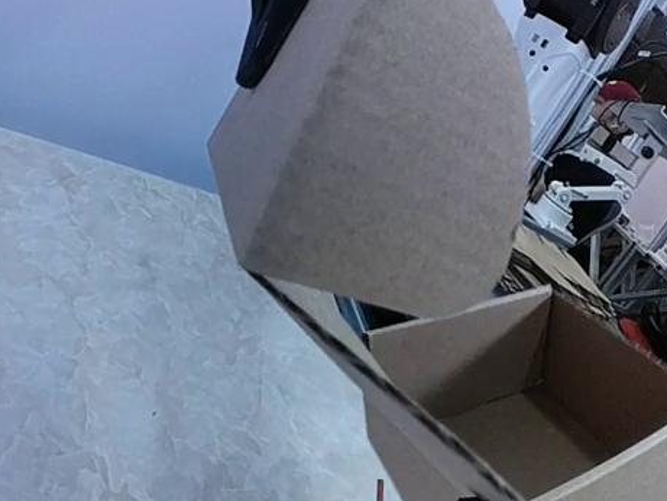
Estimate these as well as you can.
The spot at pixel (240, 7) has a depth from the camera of 53.9 cm.
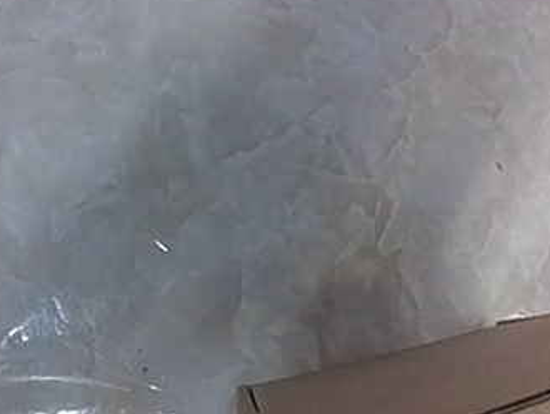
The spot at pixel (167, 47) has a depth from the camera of 25.0 cm.
